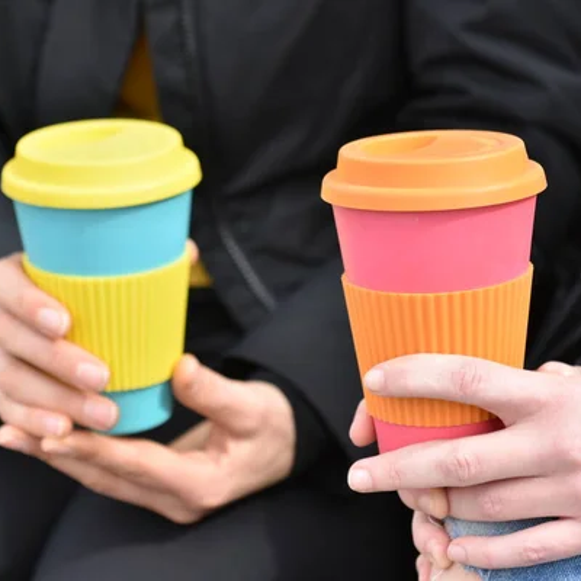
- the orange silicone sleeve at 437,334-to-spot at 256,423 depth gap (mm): 156
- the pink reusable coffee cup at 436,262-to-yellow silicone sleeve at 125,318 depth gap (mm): 114
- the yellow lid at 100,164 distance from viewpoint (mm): 726
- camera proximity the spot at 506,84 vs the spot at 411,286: spot at 411,286
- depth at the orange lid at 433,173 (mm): 641
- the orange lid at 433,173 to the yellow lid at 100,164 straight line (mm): 168
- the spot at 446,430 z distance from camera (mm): 691
